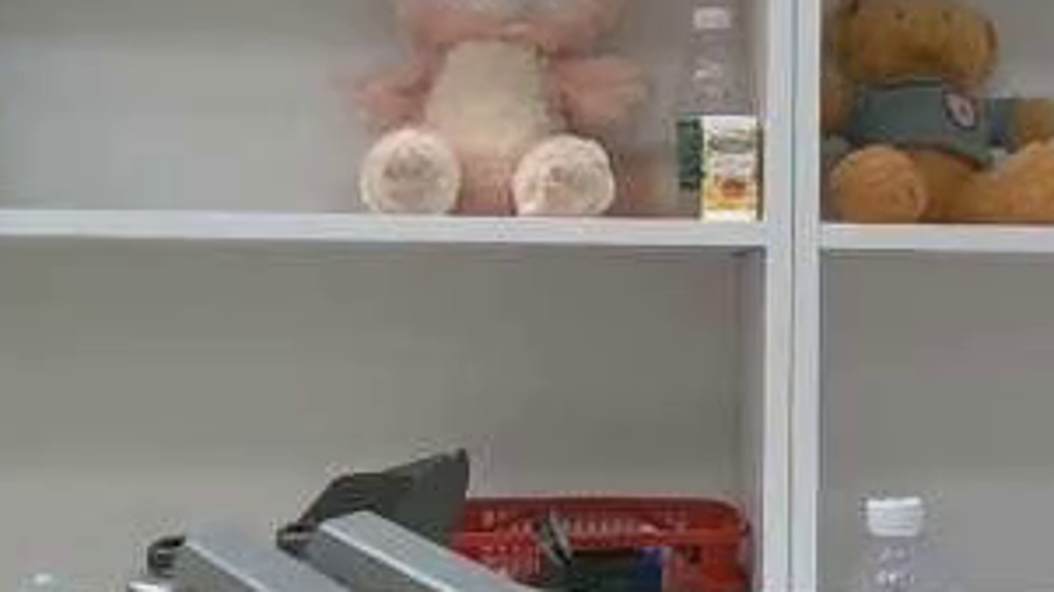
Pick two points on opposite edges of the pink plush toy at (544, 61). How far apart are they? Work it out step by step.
Actual size ≈ 17.9 cm
Edges: (413, 59), (634, 63)
Size in pixels = √((634 - 413)² + (63 - 59)²) = 221 px
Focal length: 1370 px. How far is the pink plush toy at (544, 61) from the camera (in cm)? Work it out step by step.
Distance = focal length × actual size / size in pixels = 1370 × 17.9 / 221 = 111.0 cm
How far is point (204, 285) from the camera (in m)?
1.176
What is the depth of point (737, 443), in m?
1.204
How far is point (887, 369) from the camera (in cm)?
122.7
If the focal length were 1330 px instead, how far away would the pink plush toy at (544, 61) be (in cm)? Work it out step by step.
Distance = focal length × actual size / size in pixels = 1330 × 17.9 / 221 = 107.7 cm
